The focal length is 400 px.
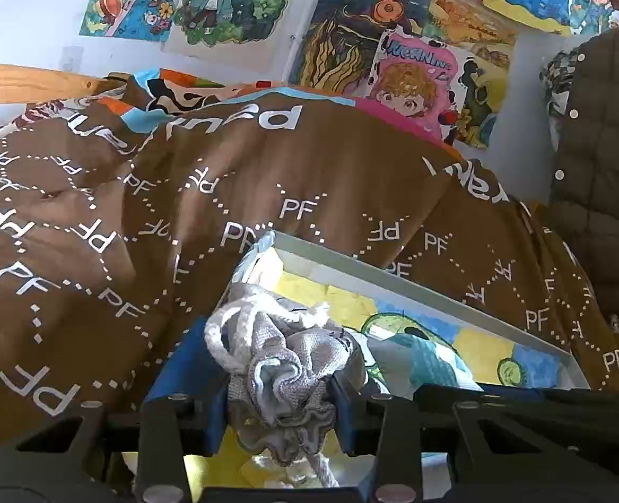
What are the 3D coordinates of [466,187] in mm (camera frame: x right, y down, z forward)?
(219, -92, 520)

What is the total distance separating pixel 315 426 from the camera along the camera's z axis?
123 millimetres

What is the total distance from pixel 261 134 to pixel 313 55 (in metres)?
0.51

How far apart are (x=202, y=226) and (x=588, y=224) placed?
66.9 centimetres

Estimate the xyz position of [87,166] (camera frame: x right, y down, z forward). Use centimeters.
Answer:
(-22.5, -9.2, 35.7)

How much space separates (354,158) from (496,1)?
77.6 cm

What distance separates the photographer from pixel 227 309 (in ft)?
0.47

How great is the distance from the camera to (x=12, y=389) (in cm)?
12.1

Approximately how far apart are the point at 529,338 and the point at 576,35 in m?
1.00

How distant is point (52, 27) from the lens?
0.75 m

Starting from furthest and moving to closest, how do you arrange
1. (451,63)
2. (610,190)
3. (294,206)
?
(451,63) > (610,190) > (294,206)

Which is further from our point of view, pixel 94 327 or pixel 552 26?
pixel 552 26

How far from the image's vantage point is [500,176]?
0.95 metres

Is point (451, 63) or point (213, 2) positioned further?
point (451, 63)

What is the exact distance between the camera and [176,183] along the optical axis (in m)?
0.36

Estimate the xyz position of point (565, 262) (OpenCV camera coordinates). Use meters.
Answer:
(0.358, 0.007, 0.470)

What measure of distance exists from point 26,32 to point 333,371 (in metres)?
1.17

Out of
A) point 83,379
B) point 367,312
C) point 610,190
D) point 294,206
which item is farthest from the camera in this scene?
point 610,190

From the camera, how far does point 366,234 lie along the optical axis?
397mm

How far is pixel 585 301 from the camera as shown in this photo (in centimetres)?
41.9

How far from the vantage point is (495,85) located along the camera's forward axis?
87.4cm

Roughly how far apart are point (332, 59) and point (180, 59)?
1.154 ft

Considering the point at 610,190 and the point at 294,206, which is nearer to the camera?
the point at 294,206
